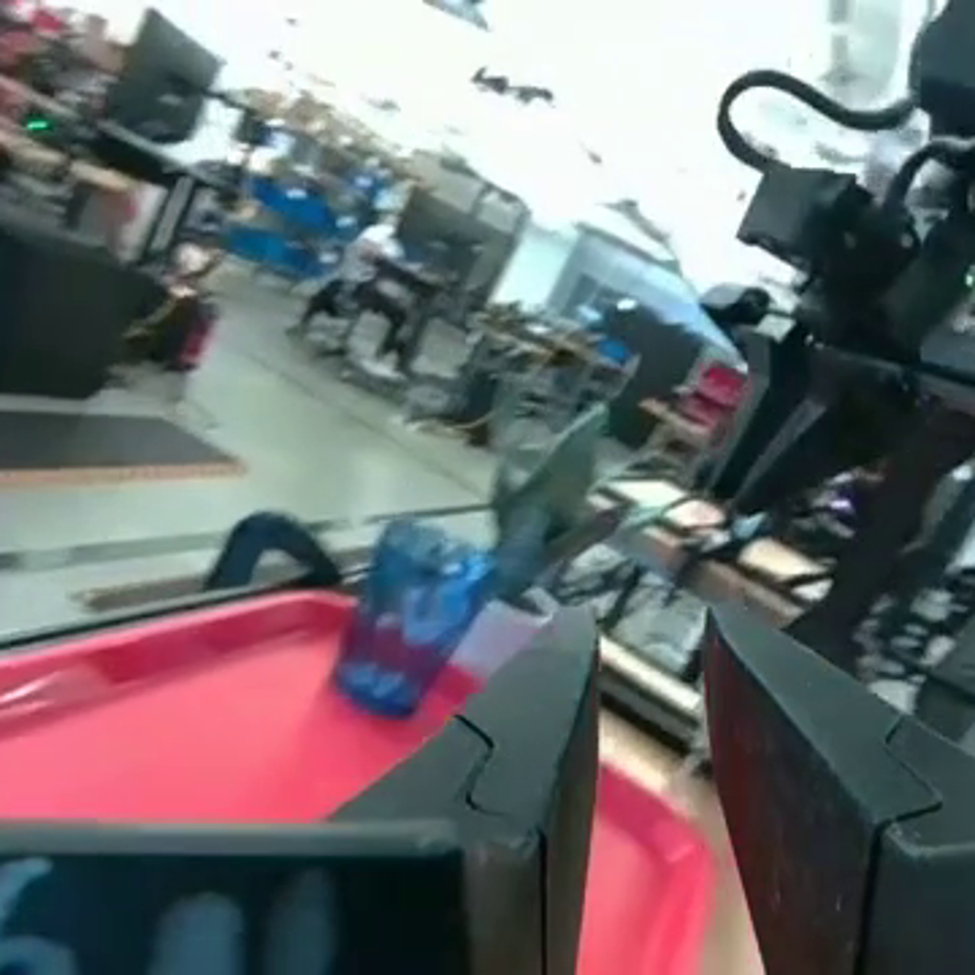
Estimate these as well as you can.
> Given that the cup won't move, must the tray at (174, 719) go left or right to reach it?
right
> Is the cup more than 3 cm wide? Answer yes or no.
yes
